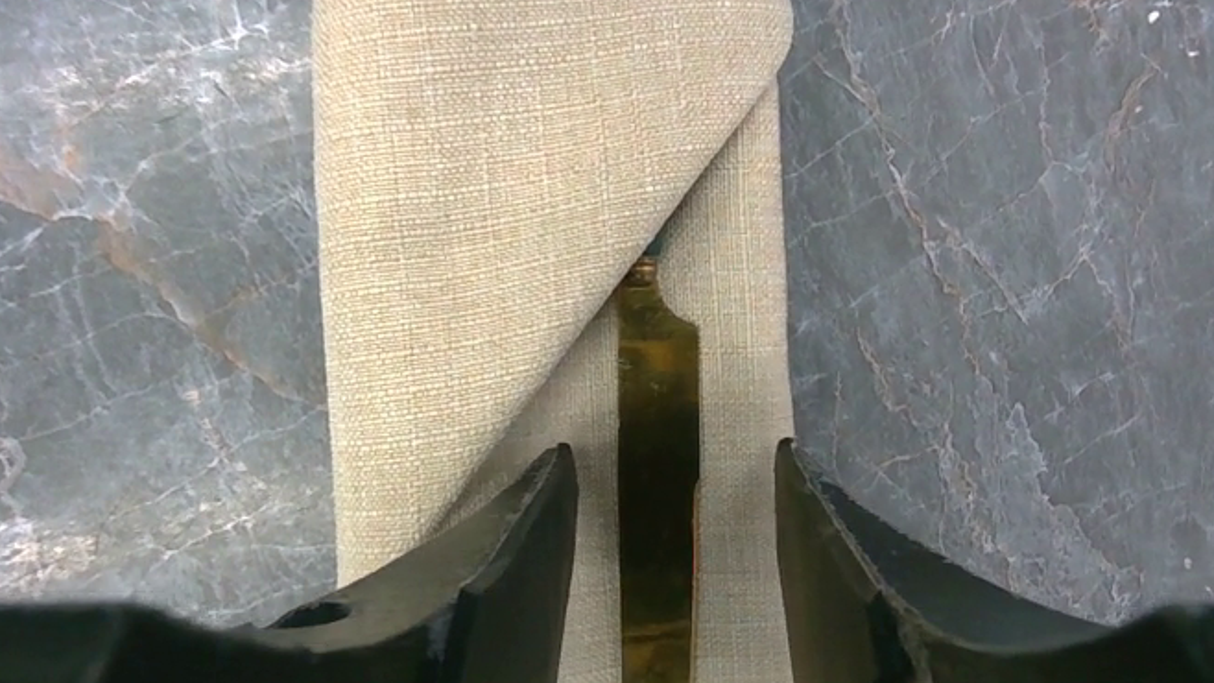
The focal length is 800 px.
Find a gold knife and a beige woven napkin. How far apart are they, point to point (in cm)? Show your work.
Gold knife: at (657, 338), depth ~ 15.2 cm
Beige woven napkin: at (548, 58), depth ~ 13.5 cm
Difference across the image ~ 5.0 cm
Depth difference = 15.2 - 13.5 = 1.7 cm
Total distance = sqrt(difference across the image**2 + depth difference**2) = sqrt(5.0**2 + 1.7**2) = 5.3 cm
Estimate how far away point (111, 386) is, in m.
0.141
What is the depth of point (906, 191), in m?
0.185
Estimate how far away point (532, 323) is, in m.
0.133
